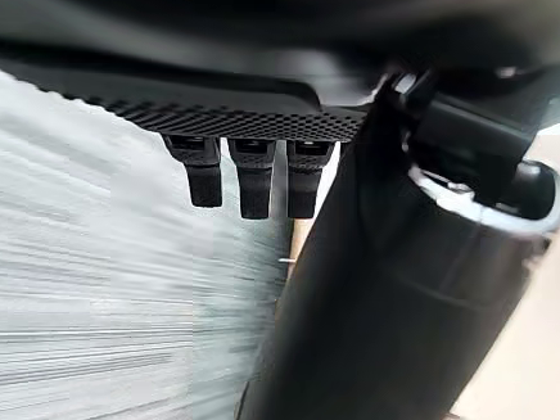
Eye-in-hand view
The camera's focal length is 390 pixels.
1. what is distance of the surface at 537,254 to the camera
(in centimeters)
Somewhere near 6.1 centimeters.
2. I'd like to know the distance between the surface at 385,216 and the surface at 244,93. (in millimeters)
32 millimeters or so.
